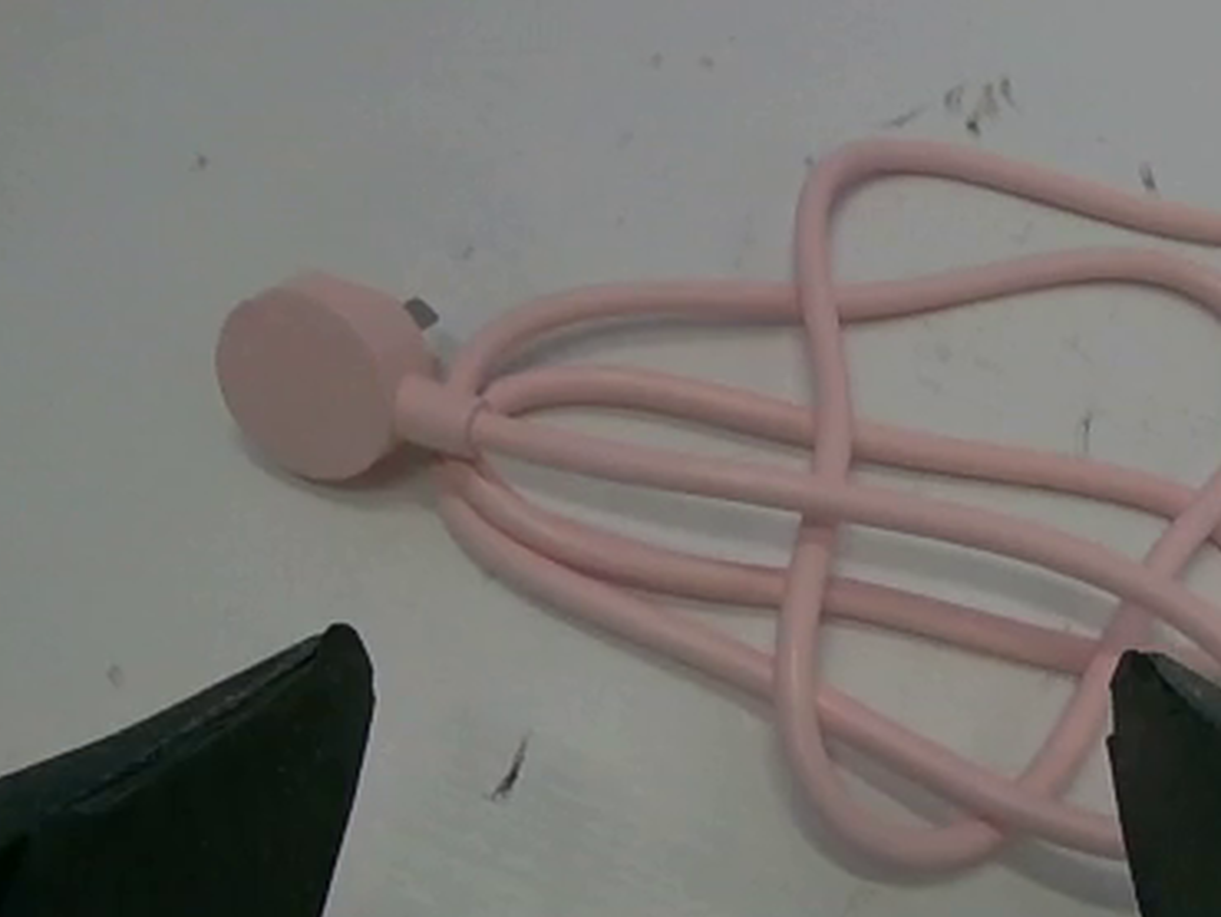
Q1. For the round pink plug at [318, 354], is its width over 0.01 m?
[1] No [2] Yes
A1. 2

